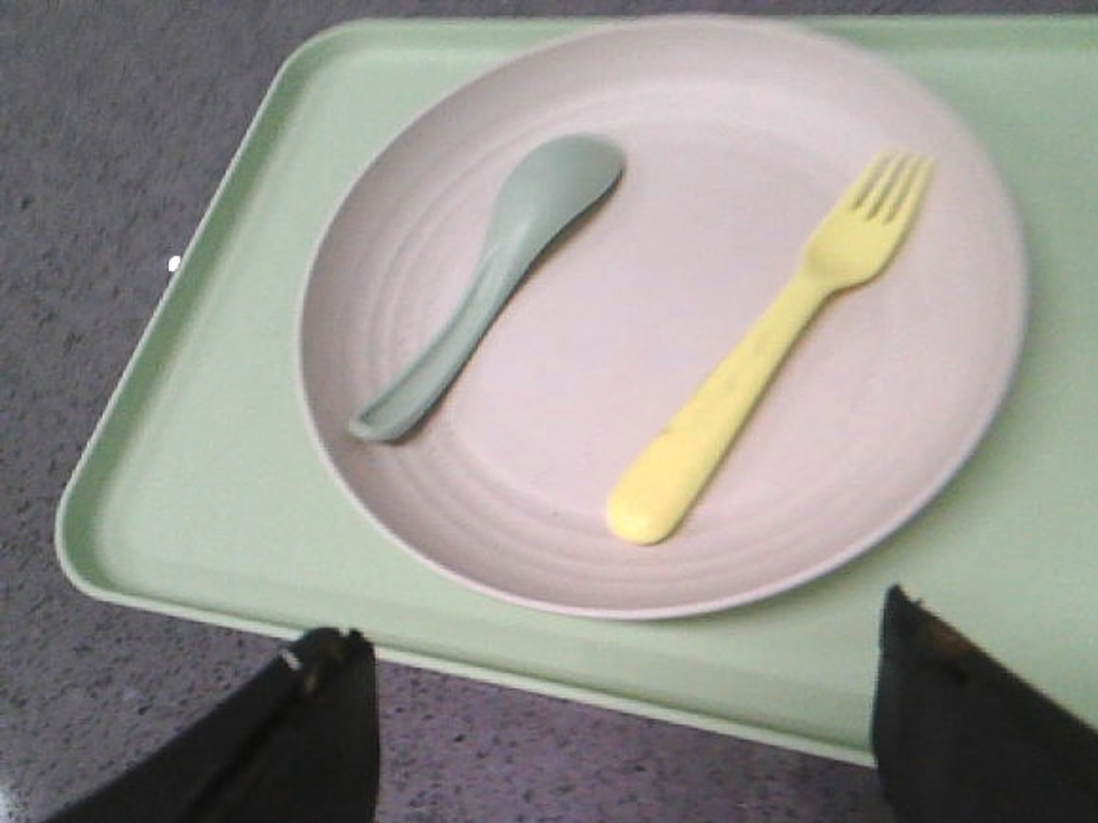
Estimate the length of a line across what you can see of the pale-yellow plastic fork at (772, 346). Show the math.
Real size ~ 15.7 cm
Edge pixels: (623, 537), (920, 158)
Size in pixels = sqrt((920 - 623)**2 + (537 - 158)**2) = 482 px
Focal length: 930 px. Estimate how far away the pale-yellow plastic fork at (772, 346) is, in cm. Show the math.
Distance from the camera = focal length * real size / size in pixels = 930 * 15.7 / 482 = 30.3 cm
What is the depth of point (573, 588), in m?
0.26
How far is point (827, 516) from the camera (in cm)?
26.7
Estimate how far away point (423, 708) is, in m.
0.27
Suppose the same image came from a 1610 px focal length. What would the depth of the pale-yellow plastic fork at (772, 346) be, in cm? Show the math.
Distance from the camera = focal length * real size / size in pixels = 1610 * 15.7 / 482 = 52.4 cm
